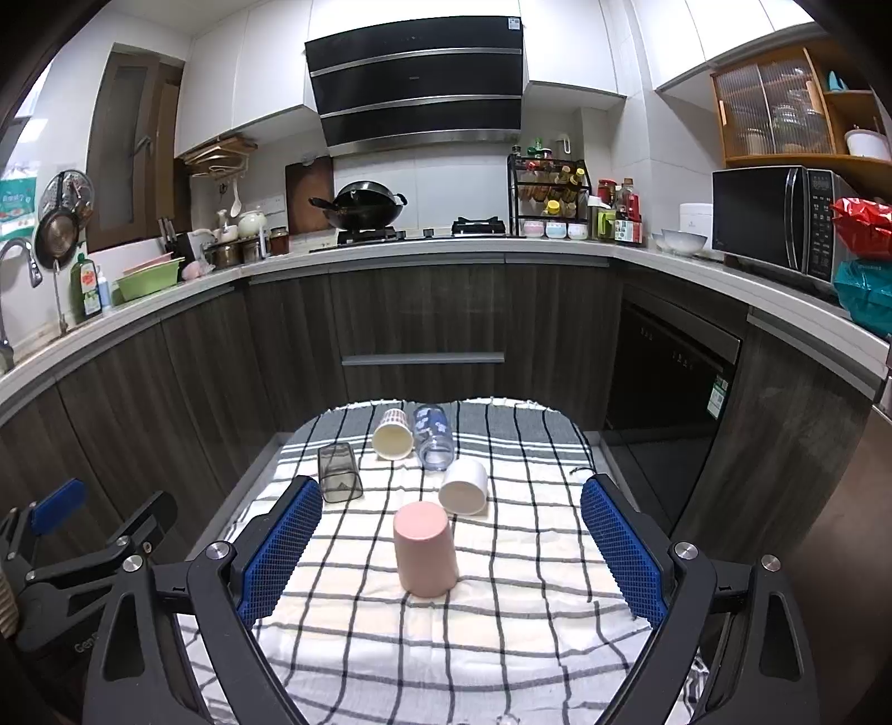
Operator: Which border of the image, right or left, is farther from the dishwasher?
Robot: left
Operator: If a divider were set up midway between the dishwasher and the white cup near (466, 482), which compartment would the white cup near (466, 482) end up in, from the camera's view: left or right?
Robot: left
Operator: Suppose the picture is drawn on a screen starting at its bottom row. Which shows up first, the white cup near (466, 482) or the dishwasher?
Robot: the white cup
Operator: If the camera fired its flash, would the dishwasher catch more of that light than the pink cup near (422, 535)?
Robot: no
